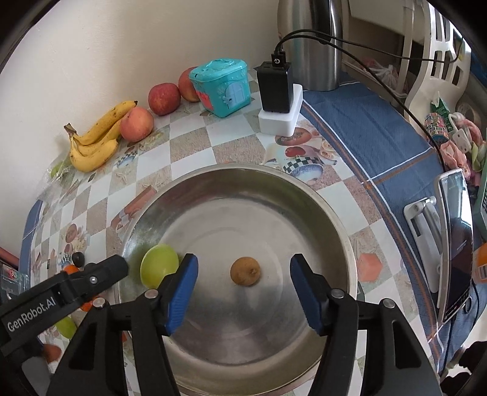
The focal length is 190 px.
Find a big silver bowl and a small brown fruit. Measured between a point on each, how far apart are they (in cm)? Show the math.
Big silver bowl: pixel (240, 340), depth ~ 14.5 cm
Small brown fruit: pixel (246, 268), depth ~ 15.4 cm
Gap across the image ~ 7.3 cm
Depth gap = 15.4 - 14.5 = 0.9 cm
Distance = sqrt(gap across the image**2 + depth gap**2) = sqrt(7.3**2 + 0.9**2) = 7.4 cm
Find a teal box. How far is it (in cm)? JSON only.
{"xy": [220, 81], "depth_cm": 22.9}
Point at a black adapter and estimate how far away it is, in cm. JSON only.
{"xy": [274, 76], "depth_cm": 17.6}
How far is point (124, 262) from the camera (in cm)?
12.9
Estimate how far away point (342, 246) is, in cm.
13.6
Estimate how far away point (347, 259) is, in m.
0.13
